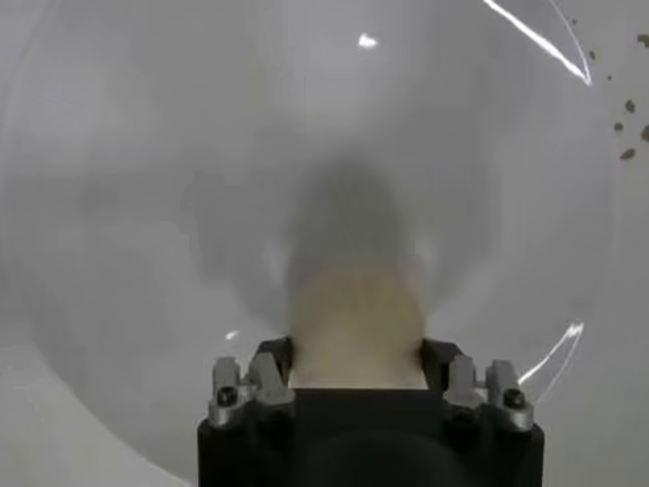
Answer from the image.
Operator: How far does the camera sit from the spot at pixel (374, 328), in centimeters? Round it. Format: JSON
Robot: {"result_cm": 22}
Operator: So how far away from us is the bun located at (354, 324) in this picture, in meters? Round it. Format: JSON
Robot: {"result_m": 0.22}
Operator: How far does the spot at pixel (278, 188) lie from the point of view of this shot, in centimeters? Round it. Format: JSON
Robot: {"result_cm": 24}
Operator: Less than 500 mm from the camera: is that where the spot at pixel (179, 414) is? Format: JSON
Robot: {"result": true}
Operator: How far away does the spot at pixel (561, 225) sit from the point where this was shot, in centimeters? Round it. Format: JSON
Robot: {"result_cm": 25}
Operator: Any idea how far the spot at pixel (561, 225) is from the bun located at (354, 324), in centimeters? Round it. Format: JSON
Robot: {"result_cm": 14}
